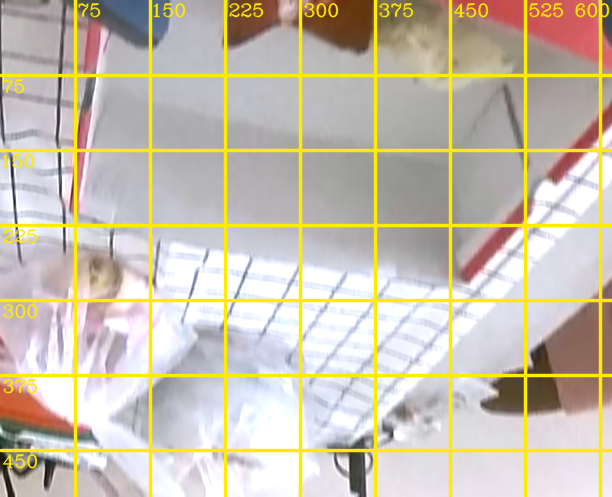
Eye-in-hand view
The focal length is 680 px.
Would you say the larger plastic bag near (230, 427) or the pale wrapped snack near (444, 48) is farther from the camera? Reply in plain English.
Ranking the larger plastic bag near (230, 427) and the pale wrapped snack near (444, 48) by depth, the farther comes out as the larger plastic bag.
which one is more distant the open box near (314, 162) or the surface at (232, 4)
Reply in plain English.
Of the open box near (314, 162) and the surface at (232, 4), the one with the larger depth is the open box near (314, 162).
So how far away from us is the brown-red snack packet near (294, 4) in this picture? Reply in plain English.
The distance from the camera to the brown-red snack packet near (294, 4) is 0.332 metres.
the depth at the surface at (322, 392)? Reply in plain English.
Relative to the camera, the surface at (322, 392) sits at a depth of 0.875 metres.
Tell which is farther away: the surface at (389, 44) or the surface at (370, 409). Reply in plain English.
From the camera's viewpoint, the farther of the surface at (389, 44) and the surface at (370, 409) is the surface at (370, 409).
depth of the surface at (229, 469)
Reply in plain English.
The distance between the lens and the surface at (229, 469) is 0.701 metres.
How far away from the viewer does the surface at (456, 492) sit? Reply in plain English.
The surface at (456, 492) is at a depth of 1.106 metres.
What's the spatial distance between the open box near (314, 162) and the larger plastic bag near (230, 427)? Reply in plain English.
The 3D distance between the open box near (314, 162) and the larger plastic bag near (230, 427) comes to 0.335 metres.
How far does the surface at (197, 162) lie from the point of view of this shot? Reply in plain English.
Along the camera's viewing axis, the surface at (197, 162) is 0.449 metres out.
